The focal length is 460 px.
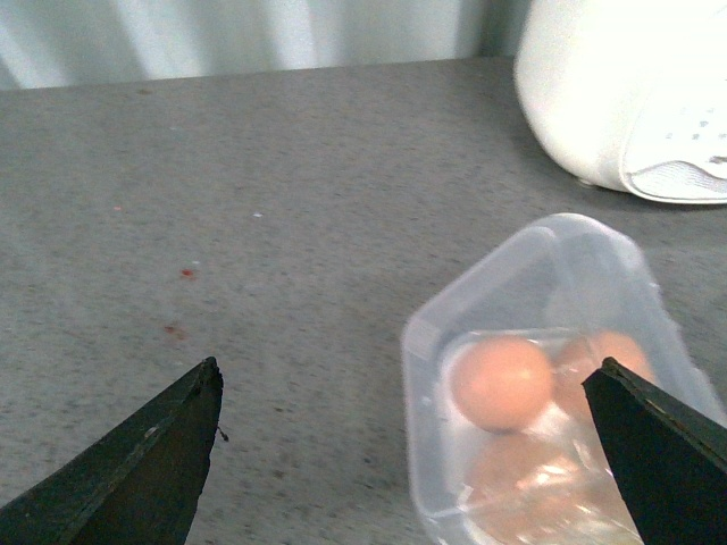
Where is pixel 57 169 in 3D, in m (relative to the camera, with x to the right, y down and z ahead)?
(-0.264, -0.095, 0.388)

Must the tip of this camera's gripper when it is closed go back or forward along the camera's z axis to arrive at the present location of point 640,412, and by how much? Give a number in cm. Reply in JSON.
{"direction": "back", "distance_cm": 1.8}

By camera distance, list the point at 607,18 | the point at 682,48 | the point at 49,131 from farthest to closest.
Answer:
the point at 49,131 → the point at 607,18 → the point at 682,48

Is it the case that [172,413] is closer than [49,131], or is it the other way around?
[172,413]

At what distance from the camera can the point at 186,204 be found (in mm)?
351

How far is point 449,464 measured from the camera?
18.4 centimetres

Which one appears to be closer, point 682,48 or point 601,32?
point 682,48

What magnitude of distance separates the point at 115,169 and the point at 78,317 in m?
0.16

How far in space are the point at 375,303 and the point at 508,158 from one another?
0.19 meters

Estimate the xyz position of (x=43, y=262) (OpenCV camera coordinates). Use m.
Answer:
(-0.224, -0.012, 0.315)

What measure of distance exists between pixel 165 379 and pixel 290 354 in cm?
7.1

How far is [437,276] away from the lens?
29.4 cm

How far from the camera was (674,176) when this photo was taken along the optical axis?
0.938 feet

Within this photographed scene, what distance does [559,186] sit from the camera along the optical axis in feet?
1.14

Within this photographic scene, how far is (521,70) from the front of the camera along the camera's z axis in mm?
362

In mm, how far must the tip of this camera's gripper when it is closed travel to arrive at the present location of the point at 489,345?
102

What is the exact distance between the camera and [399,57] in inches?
19.28

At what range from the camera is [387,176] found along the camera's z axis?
1.195 feet

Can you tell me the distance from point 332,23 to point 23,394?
16.34 inches

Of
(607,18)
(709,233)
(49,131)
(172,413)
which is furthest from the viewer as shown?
(49,131)

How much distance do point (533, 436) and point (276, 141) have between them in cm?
32.9

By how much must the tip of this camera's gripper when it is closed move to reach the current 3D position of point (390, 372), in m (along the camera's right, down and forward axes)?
(0.006, 0.030, 0.148)

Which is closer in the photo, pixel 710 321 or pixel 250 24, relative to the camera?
pixel 710 321

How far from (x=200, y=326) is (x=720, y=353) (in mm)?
301

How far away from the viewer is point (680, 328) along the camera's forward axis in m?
0.26

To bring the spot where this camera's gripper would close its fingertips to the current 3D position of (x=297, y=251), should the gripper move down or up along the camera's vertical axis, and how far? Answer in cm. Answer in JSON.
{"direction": "up", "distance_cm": 4.1}

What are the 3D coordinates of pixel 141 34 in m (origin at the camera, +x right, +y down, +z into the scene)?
(-0.223, -0.248, 0.454)
